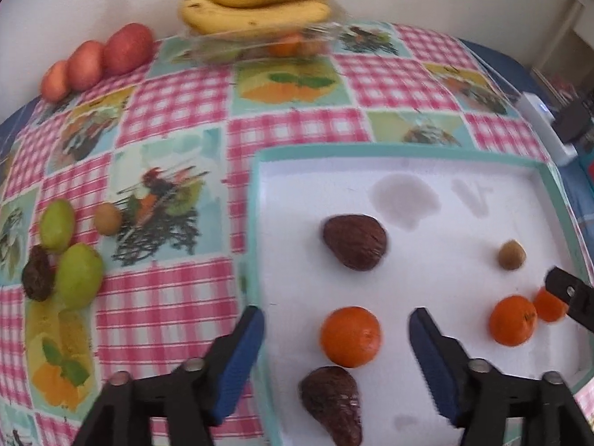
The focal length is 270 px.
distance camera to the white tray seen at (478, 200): 22.2 cm
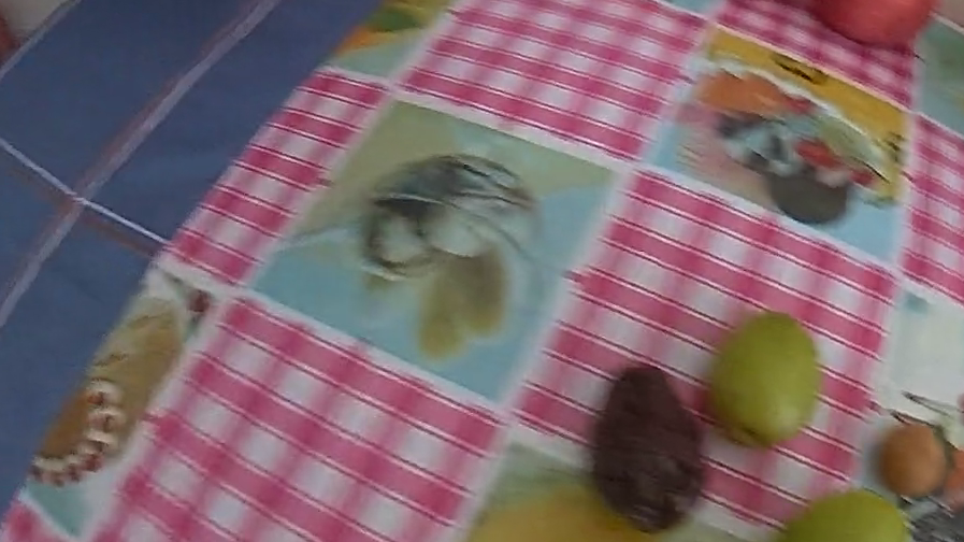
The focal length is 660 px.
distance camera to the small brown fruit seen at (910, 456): 20.2 cm
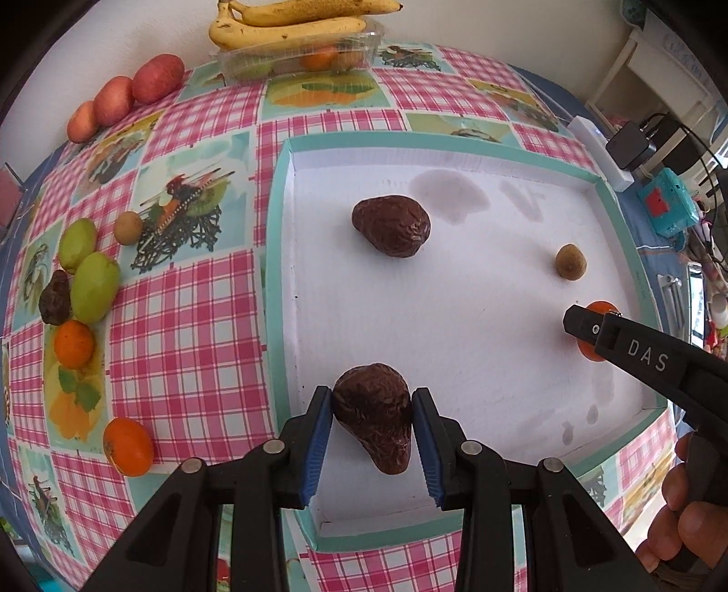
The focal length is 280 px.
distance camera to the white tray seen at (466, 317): 15.6 cm
